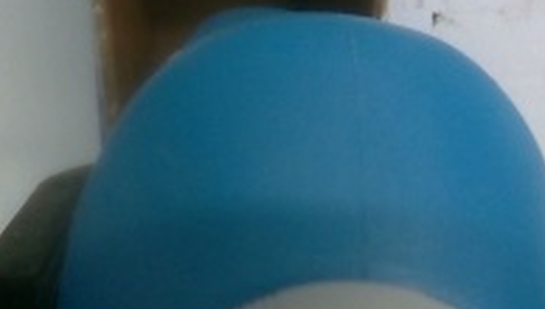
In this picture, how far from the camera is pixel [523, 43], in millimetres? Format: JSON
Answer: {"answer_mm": 388}
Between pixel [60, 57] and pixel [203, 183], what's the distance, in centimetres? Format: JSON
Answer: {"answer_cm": 32.8}
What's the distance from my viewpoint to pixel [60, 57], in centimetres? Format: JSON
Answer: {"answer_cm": 36.8}
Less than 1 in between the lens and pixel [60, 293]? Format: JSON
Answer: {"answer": false}
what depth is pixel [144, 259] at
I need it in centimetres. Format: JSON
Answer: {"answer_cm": 7.0}
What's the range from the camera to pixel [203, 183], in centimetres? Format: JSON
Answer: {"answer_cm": 7.1}
